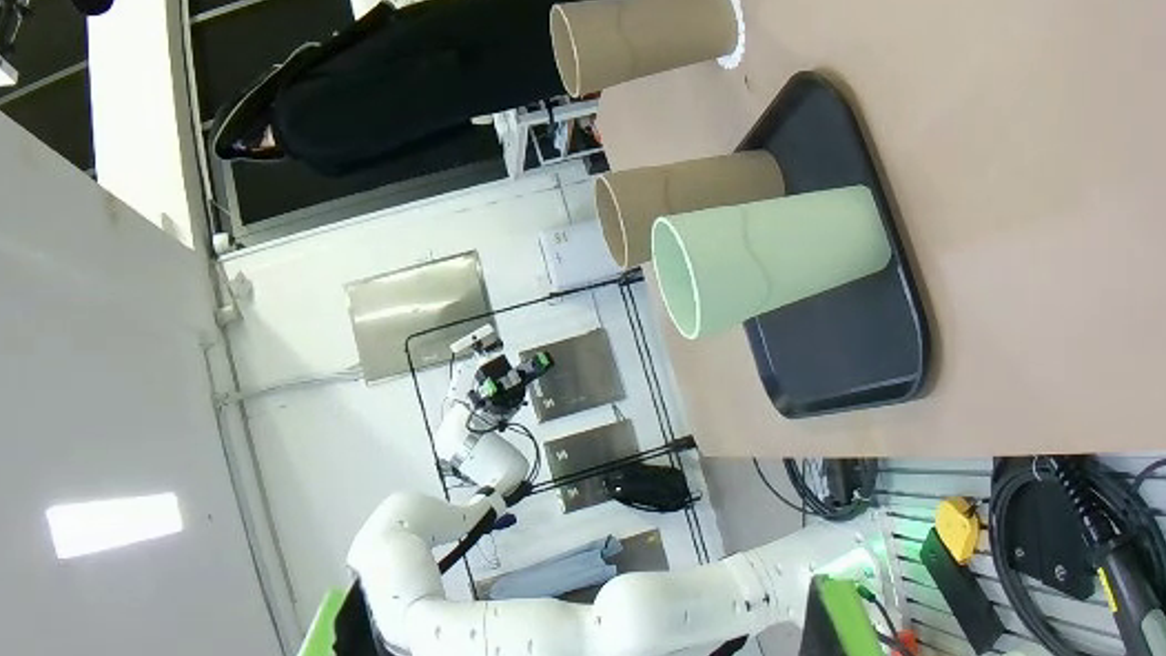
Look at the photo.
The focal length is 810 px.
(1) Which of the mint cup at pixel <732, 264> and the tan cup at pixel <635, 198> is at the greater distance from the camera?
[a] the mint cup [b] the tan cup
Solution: b
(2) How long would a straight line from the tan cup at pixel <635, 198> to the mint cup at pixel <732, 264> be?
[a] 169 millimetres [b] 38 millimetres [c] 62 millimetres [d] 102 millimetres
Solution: a
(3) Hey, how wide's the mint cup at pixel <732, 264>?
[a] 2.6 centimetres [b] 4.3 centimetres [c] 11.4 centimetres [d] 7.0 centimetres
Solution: d
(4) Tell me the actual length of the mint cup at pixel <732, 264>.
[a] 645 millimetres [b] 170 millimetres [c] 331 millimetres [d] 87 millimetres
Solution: b
